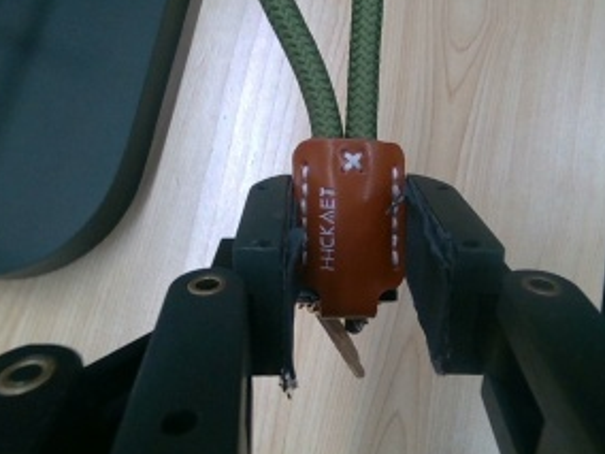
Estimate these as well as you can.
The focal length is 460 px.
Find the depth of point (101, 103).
The z-distance from the camera to point (101, 103) is 27.4 centimeters.

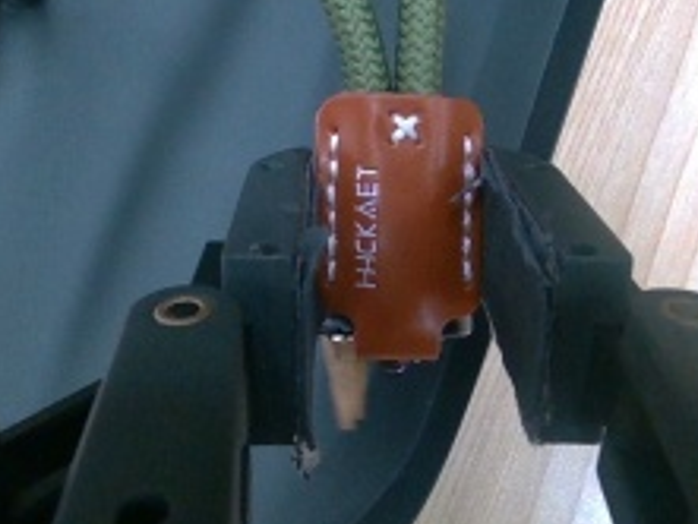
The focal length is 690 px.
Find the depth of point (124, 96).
The z-distance from the camera to point (124, 96) is 18.3 centimeters.

